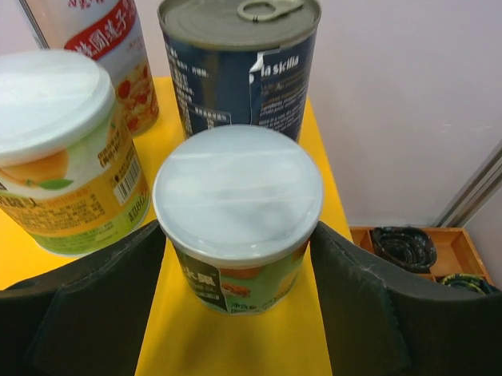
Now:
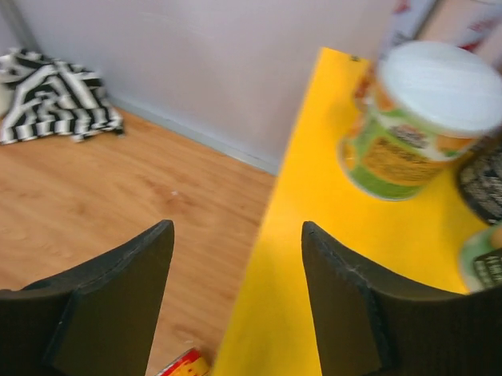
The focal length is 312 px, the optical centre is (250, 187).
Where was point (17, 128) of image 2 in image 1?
out of view
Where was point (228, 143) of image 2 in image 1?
hidden
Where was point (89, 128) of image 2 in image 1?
out of view
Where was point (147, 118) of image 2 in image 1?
out of view
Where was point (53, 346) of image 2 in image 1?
on the gripper
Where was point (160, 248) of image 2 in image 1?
on the gripper
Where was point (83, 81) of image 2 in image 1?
out of view
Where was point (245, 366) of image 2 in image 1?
out of view
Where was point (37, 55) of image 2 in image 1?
out of view
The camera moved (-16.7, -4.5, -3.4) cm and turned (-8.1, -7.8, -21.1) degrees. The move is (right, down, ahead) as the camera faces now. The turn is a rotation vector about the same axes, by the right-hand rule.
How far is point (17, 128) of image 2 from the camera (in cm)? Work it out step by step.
Match in image 1: out of view, so can't triangulate
Depth ~ 63.8 cm
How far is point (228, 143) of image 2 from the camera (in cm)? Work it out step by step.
Match in image 1: hidden, so can't triangulate
Depth ~ 69.1 cm
